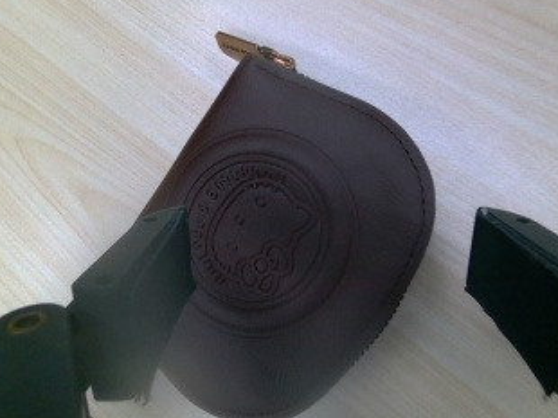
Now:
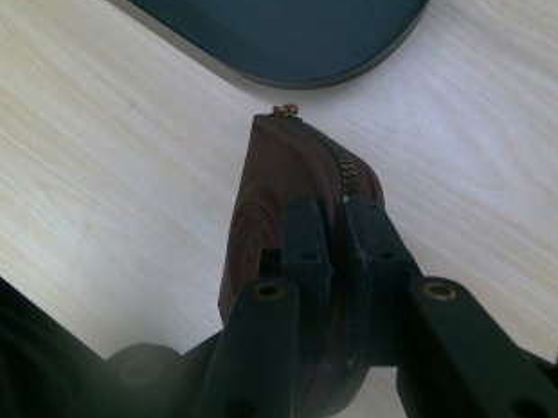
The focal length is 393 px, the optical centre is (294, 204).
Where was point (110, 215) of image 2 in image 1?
[48, 125]
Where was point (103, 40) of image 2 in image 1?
out of view
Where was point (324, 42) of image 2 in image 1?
out of view
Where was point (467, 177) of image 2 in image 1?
out of view
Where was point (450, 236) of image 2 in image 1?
out of view
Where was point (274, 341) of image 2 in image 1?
on the gripper
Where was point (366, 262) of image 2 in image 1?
on the gripper
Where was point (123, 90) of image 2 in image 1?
out of view
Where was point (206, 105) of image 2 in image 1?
out of view
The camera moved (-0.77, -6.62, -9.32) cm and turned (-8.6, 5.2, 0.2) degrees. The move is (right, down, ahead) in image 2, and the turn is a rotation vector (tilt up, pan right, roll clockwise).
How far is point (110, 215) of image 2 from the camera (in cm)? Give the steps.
Same point in image 1: (48, 125)
Lens distortion: small
Corrected for the turn = (48, 125) rotated by (8.6, -5.2, -0.2) degrees = (-18, 55)
Disparity in y = 55 - 215 = -160 px
Pixels from centre = 55 - 204 = -149 px
Depth = (focal length × move down - pixels from centre × move ahead) / disparity = (393 × (-6.62) - (-149) × (-9.32)) / (-160) = (-2601.66 - 1388.68) / (-160) = -3990.34 / (-160) = 24.9 cm
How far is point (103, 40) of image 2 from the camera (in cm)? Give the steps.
Same point in image 1: out of view, so can't triangulate
Depth by eye ≈ 23.5 cm
